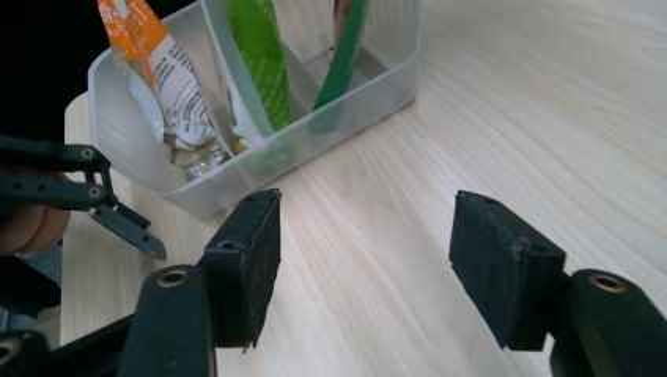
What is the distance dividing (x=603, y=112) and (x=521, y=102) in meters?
0.05

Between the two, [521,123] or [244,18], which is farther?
[521,123]

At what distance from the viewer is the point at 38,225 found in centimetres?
19.2

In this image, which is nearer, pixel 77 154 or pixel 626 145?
pixel 77 154

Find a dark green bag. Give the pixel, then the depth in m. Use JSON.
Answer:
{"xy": [346, 54], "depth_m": 0.214}

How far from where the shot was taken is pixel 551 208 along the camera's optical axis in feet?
0.70

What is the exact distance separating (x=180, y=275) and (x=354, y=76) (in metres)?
0.29

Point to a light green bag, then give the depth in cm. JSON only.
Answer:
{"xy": [258, 54], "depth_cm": 22.7}

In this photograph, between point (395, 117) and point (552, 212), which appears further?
point (395, 117)

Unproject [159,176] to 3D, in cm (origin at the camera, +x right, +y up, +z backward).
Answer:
(-13.8, 0.9, -27.0)

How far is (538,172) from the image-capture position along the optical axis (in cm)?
22.7

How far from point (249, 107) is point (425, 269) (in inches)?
5.91

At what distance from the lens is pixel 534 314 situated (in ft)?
0.24

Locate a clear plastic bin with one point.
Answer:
(359, 101)

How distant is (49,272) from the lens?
3.742 feet

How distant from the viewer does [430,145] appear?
10.32 inches

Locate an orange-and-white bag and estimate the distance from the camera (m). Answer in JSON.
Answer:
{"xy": [161, 71], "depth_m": 0.242}

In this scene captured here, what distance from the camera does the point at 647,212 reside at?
197 mm

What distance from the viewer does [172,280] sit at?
0.222ft

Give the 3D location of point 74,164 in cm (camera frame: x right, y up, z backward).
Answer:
(-13.8, 1.3, -18.1)

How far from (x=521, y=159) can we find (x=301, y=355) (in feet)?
0.64
